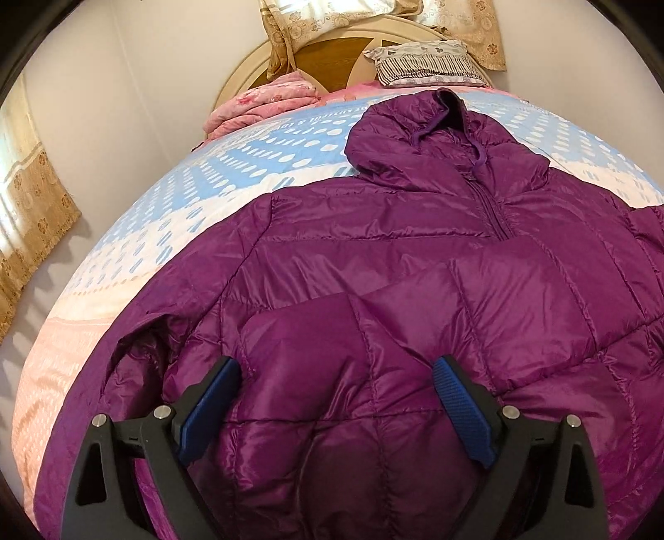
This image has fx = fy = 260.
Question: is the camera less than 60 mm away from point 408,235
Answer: no

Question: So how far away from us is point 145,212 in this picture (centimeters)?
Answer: roughly 43.7 cm

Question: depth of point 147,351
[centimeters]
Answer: roughly 11.1 cm

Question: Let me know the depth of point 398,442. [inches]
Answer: roughly 3.1 in

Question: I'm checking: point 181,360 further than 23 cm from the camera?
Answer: no

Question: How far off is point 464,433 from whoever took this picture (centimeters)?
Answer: roughly 6.7 cm

